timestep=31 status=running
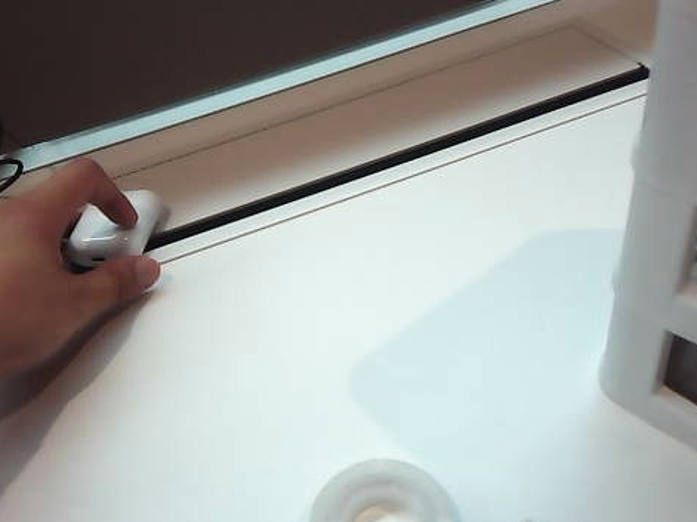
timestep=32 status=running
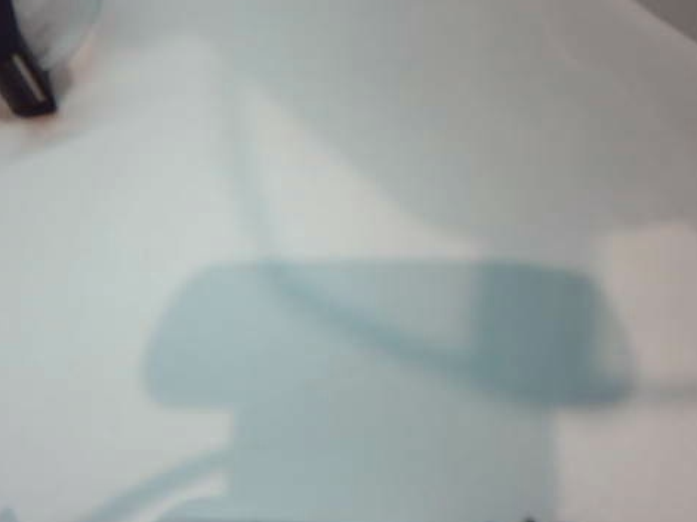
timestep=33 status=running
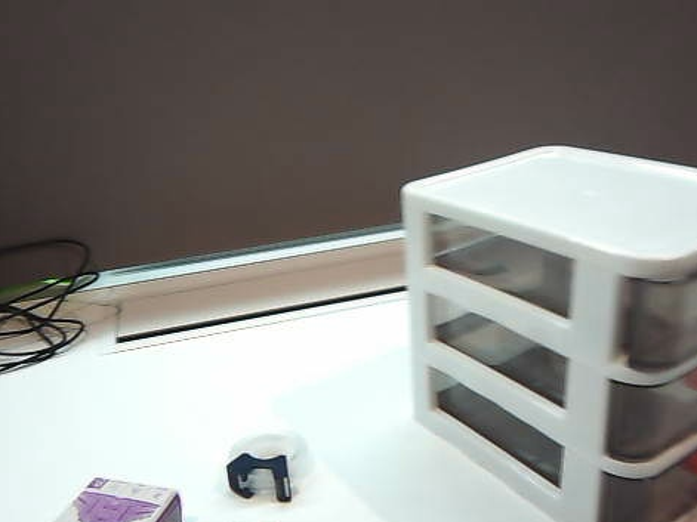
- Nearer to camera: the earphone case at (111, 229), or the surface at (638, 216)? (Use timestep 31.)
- the surface at (638, 216)
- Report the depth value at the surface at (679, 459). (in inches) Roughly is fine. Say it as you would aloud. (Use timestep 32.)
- four inches
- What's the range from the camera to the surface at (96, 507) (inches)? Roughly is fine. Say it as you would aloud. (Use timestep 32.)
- four inches
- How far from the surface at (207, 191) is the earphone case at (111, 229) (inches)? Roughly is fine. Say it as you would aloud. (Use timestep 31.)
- three inches
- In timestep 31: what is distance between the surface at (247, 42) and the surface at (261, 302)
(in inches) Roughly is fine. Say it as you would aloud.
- eight inches
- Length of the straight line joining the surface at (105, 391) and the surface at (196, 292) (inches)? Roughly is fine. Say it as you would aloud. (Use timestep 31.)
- three inches
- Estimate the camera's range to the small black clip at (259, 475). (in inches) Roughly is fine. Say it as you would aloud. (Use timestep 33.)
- fifteen inches
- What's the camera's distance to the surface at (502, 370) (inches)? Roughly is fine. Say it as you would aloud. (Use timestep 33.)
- fourteen inches
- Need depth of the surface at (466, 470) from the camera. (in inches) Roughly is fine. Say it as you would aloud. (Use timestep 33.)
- fifteen inches
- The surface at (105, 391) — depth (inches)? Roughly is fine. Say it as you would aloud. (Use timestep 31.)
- twelve inches
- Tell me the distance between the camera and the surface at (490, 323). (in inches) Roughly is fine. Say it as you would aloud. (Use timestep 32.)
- four inches
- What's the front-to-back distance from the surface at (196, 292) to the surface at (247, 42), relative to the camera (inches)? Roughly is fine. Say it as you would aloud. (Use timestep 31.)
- four inches
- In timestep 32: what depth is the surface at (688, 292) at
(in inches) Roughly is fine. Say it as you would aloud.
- four inches
